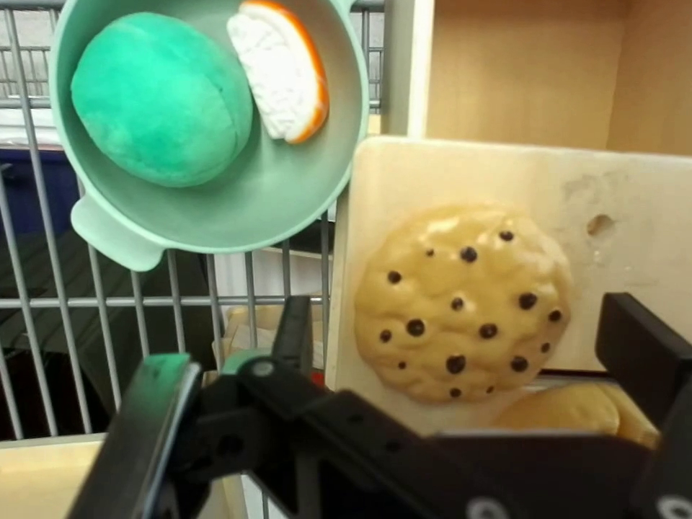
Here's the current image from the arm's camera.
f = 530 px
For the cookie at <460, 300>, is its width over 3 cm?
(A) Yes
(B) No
A
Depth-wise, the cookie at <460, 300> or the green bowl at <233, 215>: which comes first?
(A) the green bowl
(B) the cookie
B
